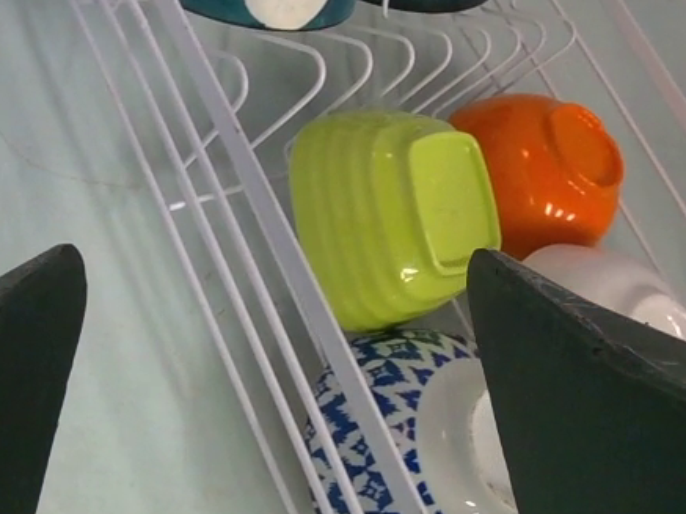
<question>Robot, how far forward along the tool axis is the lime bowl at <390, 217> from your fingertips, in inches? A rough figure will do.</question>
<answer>Close to 3 inches.</answer>
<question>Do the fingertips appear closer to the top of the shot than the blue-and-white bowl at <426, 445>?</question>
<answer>Yes.</answer>
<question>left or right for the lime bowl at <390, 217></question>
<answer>Right!</answer>
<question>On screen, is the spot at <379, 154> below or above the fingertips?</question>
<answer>The spot at <379, 154> appears above the fingertips in the image.</answer>
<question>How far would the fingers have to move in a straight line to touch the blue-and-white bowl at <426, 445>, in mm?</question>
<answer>The gap is 136 millimetres.</answer>
